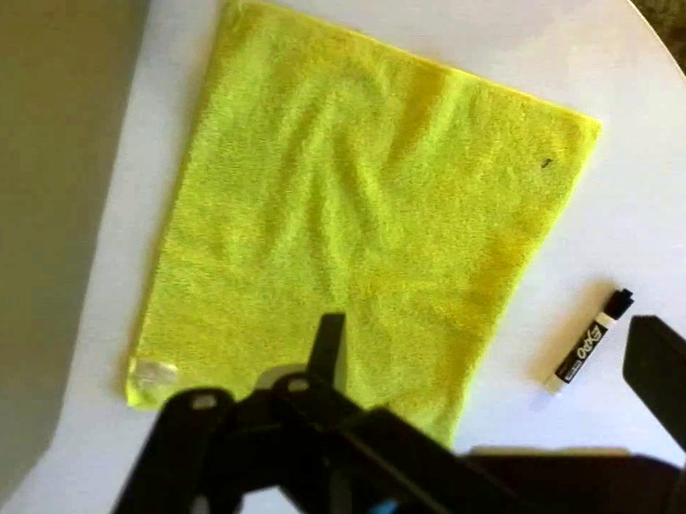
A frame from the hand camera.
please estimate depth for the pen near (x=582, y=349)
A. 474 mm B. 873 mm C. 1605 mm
A
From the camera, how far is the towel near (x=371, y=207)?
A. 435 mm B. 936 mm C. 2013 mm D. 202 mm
A
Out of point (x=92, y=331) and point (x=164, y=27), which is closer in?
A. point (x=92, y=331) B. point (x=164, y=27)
B
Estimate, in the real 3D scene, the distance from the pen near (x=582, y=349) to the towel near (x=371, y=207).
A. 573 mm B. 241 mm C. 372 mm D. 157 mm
B
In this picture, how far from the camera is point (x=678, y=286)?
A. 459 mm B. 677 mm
A
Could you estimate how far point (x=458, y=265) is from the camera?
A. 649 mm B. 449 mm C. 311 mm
B
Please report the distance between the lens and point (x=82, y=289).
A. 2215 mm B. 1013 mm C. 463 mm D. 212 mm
C
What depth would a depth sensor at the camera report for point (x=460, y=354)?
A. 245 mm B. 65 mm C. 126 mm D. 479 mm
D
